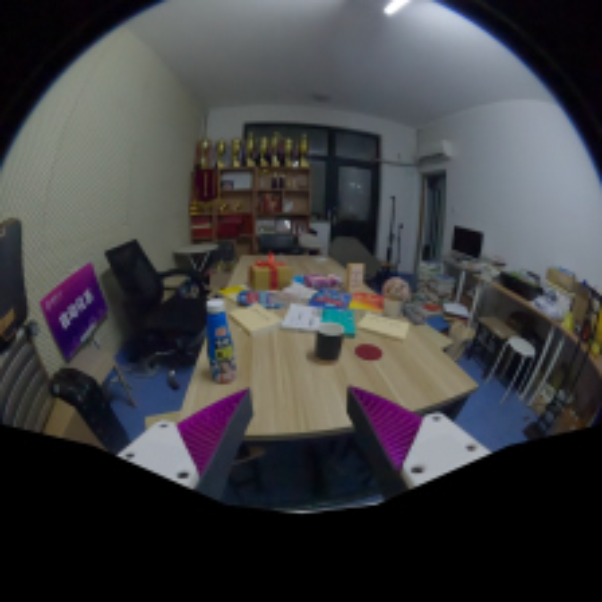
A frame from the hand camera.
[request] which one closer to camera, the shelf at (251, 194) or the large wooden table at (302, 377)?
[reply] Pretty sure it's the large wooden table.
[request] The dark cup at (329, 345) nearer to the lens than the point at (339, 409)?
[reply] No.
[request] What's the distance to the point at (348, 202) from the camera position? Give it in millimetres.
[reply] 3637 mm from the camera.
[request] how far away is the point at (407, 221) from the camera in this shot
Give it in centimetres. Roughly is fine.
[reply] I'd estimate 388 cm.
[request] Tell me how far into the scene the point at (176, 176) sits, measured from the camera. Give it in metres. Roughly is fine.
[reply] Depth: 2.29 m.
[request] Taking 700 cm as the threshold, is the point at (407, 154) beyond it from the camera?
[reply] No.
